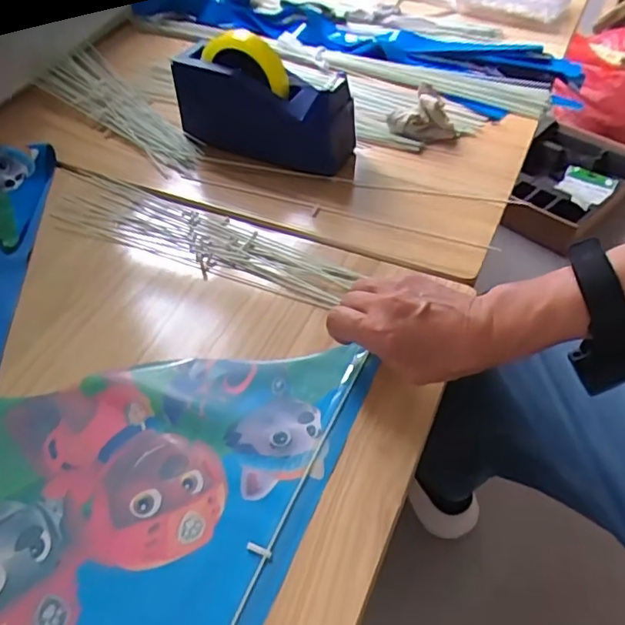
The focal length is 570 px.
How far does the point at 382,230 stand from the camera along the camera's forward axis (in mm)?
572

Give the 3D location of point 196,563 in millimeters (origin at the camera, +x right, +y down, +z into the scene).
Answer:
(-77, 166, 374)

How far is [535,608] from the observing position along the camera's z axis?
2.498ft

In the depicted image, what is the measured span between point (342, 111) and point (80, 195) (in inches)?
11.97

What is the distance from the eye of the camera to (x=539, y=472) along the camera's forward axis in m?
0.52

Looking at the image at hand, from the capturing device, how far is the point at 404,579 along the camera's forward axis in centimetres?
79.4

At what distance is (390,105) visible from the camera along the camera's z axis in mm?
701

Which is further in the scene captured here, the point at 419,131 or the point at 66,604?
the point at 419,131

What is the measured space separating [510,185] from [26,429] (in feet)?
1.72

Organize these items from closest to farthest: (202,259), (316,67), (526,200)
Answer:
1. (202,259)
2. (316,67)
3. (526,200)

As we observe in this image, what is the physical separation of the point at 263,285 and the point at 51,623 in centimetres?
30.6

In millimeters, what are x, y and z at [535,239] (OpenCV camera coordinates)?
(463, -151, 1174)

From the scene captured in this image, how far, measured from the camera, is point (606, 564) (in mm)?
769

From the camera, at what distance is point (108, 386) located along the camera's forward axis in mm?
468

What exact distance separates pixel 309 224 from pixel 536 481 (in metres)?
0.33

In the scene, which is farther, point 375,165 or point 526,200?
point 526,200

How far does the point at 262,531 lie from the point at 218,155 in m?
0.43

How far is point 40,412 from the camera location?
17.77 inches

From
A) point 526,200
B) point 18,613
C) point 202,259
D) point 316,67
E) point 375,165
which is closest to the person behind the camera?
point 18,613

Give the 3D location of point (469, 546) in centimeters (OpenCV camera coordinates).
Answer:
(22.5, 33.6, 81.2)

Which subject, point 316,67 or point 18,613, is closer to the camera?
point 18,613

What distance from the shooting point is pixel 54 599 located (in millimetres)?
362

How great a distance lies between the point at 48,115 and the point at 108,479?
530 millimetres
